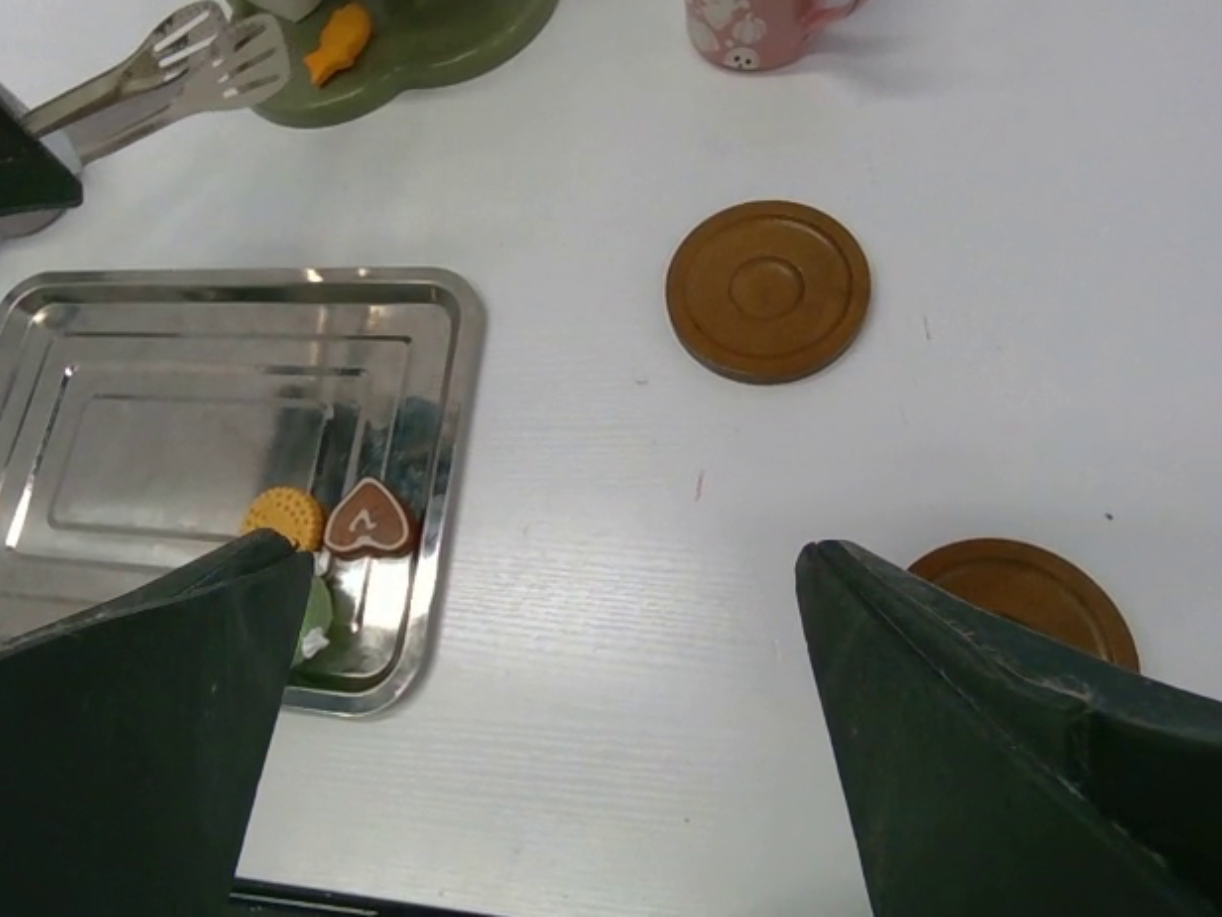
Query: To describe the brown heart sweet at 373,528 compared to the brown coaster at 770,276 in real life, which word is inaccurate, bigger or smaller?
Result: Bigger.
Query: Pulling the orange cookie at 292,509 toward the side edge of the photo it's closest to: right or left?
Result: Left.
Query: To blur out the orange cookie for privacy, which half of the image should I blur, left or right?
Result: Left.
